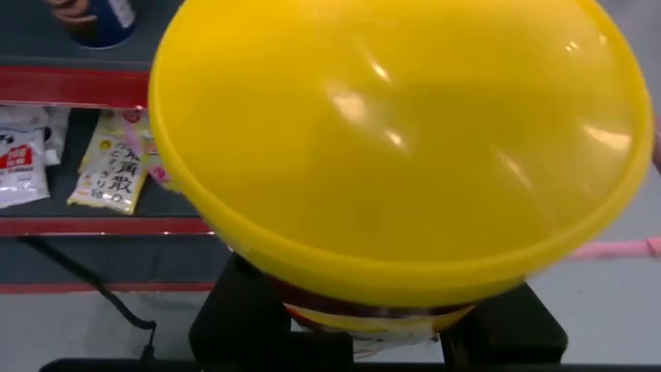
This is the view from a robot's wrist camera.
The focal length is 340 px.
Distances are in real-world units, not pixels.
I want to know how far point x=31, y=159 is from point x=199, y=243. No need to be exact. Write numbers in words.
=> four hundred eighty-seven millimetres
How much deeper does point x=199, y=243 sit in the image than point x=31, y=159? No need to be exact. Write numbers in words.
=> three hundred eighty-two millimetres
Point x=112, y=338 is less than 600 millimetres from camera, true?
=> no
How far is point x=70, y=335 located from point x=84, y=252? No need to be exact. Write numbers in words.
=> two hundred fifty-two millimetres
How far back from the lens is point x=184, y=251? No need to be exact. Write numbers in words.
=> one thousand fifty-eight millimetres
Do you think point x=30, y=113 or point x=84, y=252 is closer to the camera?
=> point x=30, y=113
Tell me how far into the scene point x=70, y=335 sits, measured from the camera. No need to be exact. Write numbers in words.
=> one thousand thirty-four millimetres
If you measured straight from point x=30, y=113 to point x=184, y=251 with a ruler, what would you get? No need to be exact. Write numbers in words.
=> five hundred twenty-six millimetres
